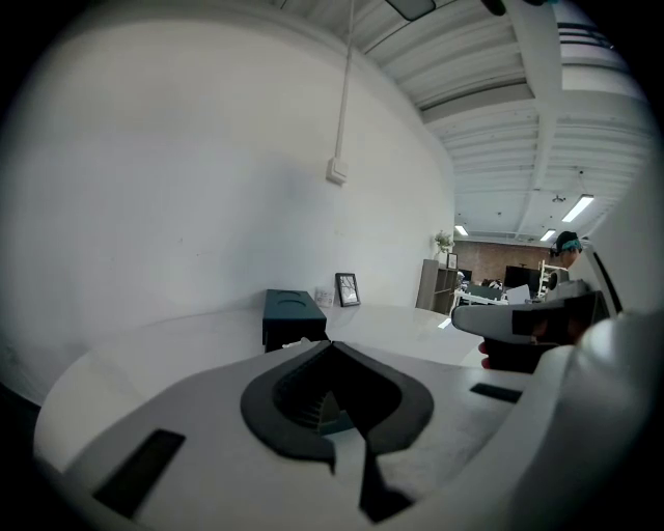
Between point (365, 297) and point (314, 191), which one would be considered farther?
point (365, 297)

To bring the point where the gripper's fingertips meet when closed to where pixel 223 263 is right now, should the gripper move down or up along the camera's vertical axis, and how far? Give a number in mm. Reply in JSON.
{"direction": "up", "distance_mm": 60}

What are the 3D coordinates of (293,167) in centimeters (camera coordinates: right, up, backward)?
(-14.5, 36.7, -51.7)

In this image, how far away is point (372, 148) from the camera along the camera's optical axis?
73.9cm

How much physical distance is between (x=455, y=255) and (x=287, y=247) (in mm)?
2119

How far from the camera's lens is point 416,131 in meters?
1.030

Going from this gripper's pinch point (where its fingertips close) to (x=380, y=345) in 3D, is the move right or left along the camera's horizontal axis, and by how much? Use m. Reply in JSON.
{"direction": "right", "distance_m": 0.122}

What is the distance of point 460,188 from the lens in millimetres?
2518

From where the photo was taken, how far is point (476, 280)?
4.748 meters

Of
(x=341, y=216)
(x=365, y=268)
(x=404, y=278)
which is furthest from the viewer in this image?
(x=404, y=278)

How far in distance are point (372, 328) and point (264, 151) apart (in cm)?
71.1

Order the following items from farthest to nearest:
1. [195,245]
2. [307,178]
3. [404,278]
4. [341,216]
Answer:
[404,278] → [341,216] → [307,178] → [195,245]

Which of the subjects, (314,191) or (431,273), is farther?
(431,273)

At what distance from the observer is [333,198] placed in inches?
25.19

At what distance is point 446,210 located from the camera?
156.7 cm

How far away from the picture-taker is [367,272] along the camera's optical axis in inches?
32.63

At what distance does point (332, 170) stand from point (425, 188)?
3.447 ft

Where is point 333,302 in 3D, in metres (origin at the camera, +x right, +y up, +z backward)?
(0.006, -0.165, -0.698)

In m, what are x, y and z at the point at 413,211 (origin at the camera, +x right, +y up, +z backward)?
(0.604, 0.411, -1.054)

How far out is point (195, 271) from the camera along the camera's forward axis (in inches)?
15.24

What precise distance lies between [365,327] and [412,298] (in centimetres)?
90.8

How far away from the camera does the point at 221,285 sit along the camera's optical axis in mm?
439

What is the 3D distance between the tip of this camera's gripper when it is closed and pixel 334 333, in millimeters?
354

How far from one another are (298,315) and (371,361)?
31.2cm

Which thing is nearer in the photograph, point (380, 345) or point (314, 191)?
point (380, 345)

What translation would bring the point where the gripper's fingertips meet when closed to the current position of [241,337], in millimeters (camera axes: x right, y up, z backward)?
(-233, -124, -227)

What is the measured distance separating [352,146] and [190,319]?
955mm
